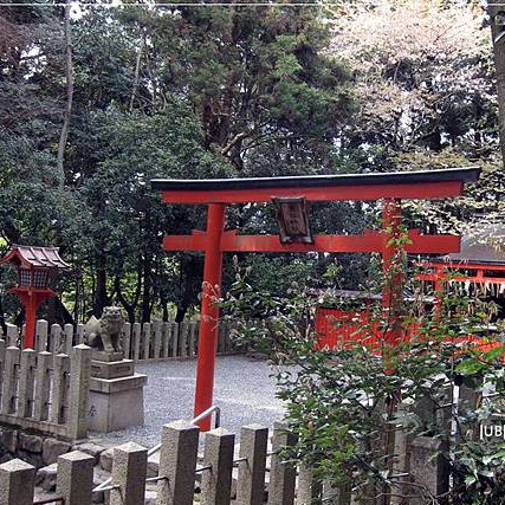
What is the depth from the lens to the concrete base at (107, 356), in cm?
622.7
